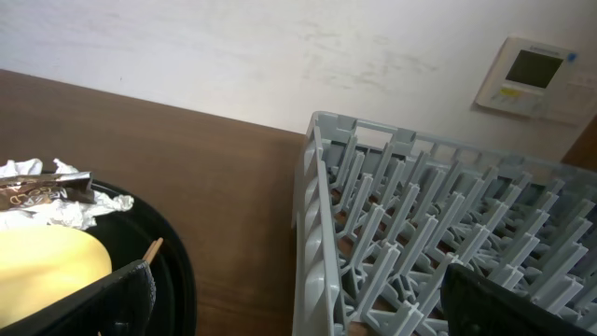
The bowl at (47, 271) — how far ahead of the fingertips along the approach axis, in centimeters? Reply in plain English. Depth-wise, along the approach, the bowl at (47, 271) lies in front of the fingers by 10.7 centimetres.
how far to the rack at (421, 232) from the fingertips
(Unit: centimeters) Reply in plain English. The separation between the fingertips and the rack at (421, 232) measures 22.7 centimetres.
Does the bowl at (47, 271) appear on the left or right relative to the tool tip? Reply in plain English. Relative to my fingers, the bowl at (47, 271) is on my left.
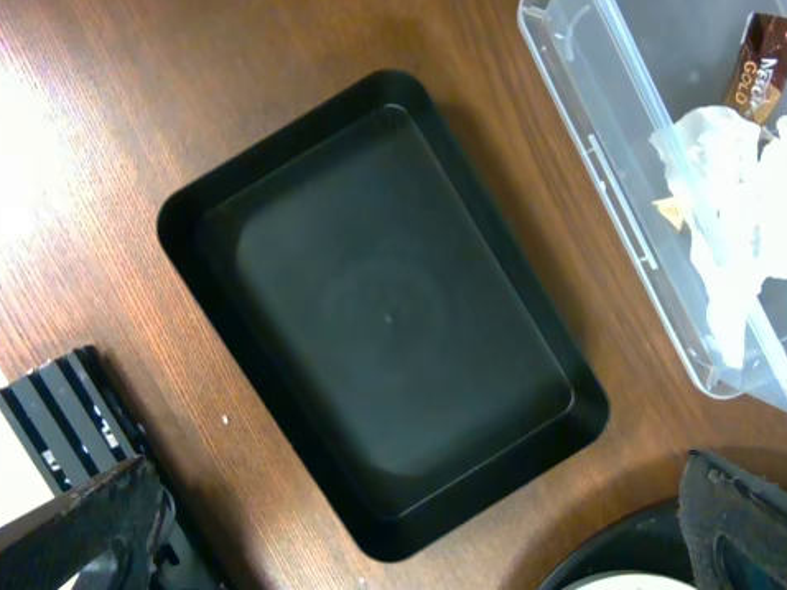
The gold-brown wrapper at (766, 58) — how far ahead of the fingertips along the approach axis, in centimeters? Reply in plain English. Depth-wise, along the approach, the gold-brown wrapper at (766, 58) lies in front of the fingers by 32.0 centimetres.
how far to the shallow black tray at (389, 310) from the fingertips
(Unit: centimeters) Reply in plain English. The separation between the fingertips and the shallow black tray at (389, 310) measures 27.4 centimetres.
Does the gold-brown wrapper at (766, 58) appear on the left or right relative to the tool tip? Reply in plain English. Relative to my fingers, the gold-brown wrapper at (766, 58) is on my right.
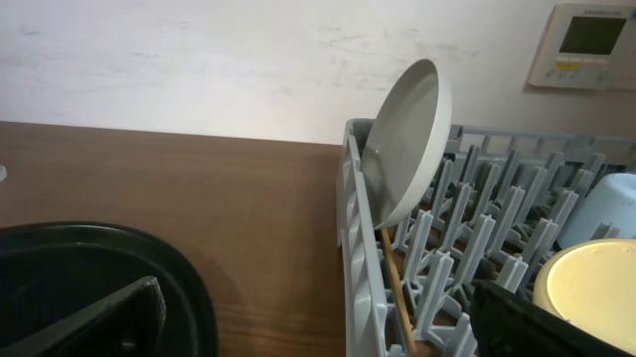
The chopstick at (397, 289) — how far ahead of the fingertips along the approach axis, in centimeters? Reply in plain English. Depth-wise, along the approach, the chopstick at (397, 289) lies in front of the fingers by 15.2 centimetres.
Does the chopstick at (397, 289) appear on the left or right relative to the tool tip? Reply in plain English. Relative to my fingers, the chopstick at (397, 289) is on my right.
